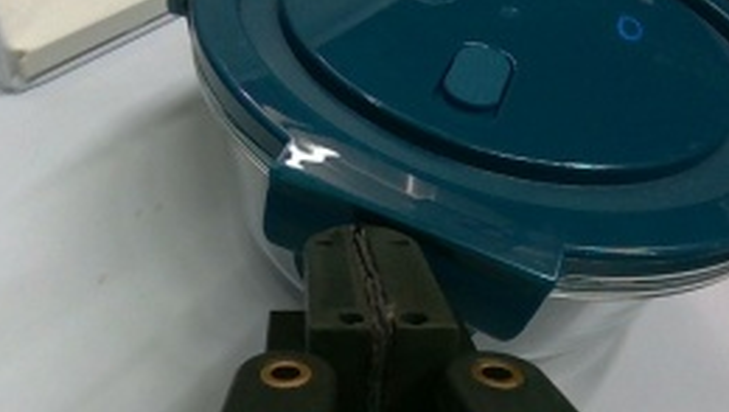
[request] Tell me the distance from the viewpoint to the spot at pixel column 113, row 318. Use a full sentence.
[reply] The depth of the spot at pixel column 113, row 318 is 6.0 in.
[request] What's the 3D distance the spot at pixel column 9, row 318 to the spot at pixel column 130, row 217? Use a full sentence.
[reply] As the crow flies, the spot at pixel column 9, row 318 to the spot at pixel column 130, row 217 is 1.8 in.
[request] The spot at pixel column 444, row 65 is how far from the camera? Use a full sentence.
[reply] In this image, the depth of the spot at pixel column 444, row 65 is roughly 5.3 in.
